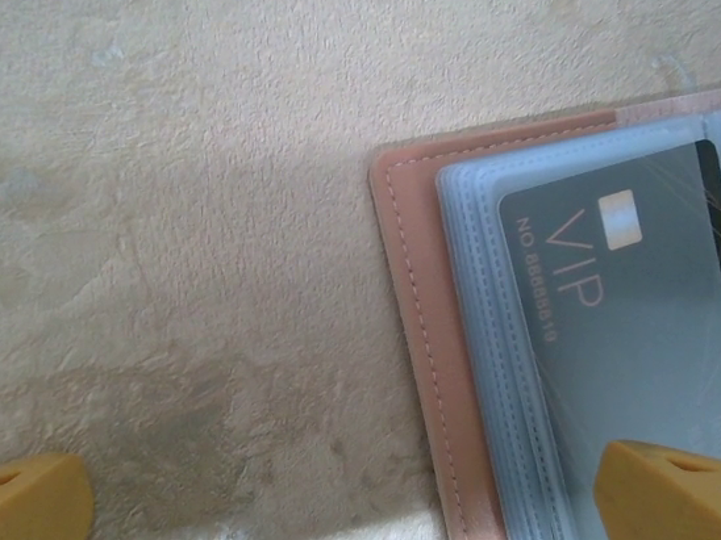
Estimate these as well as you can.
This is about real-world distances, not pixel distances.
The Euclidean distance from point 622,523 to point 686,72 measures 10 cm.
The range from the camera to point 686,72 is 13 cm.
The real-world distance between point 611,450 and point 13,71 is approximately 13 cm.
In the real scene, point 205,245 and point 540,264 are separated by 7 cm, point to point.
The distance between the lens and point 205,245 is 10 cm.
